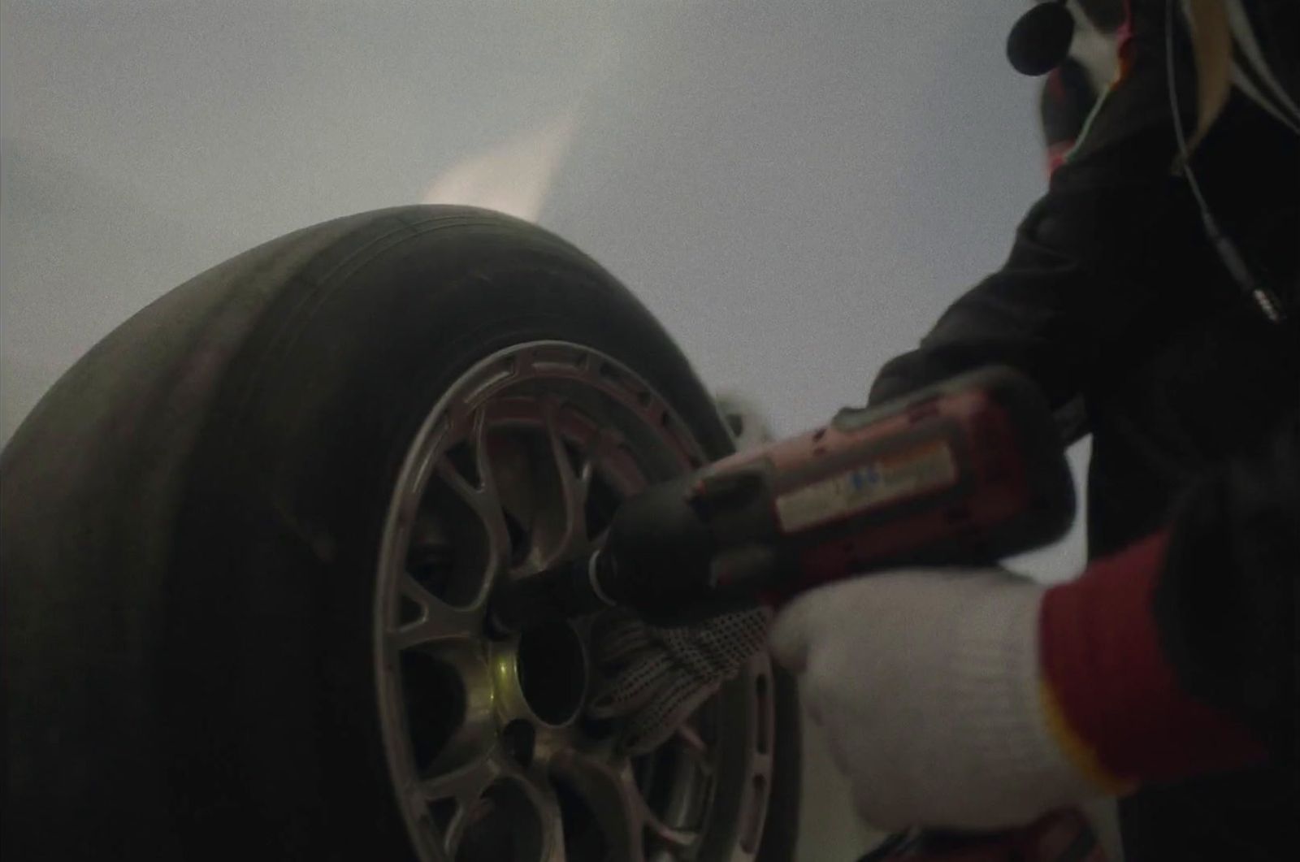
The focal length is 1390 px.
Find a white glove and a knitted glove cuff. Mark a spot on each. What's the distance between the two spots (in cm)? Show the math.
White glove: pixel (933, 697), depth ≈ 59.1 cm
Knitted glove cuff: pixel (1011, 701), depth ≈ 56.8 cm
Difference across the image ≈ 2.7 cm
Depth difference = 59.1 − 56.8 = 2.3 cm
Straight-line distance = √(difference across the image² + depth difference²) = √(2.7² + 2.3²) = 3.5 cm
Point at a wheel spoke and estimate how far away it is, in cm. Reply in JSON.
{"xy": [567, 478], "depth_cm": 80.5}
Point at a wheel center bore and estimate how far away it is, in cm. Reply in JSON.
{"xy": [552, 673], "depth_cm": 82.2}
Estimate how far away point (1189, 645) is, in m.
0.517
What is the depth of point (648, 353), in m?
0.850
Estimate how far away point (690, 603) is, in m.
0.714
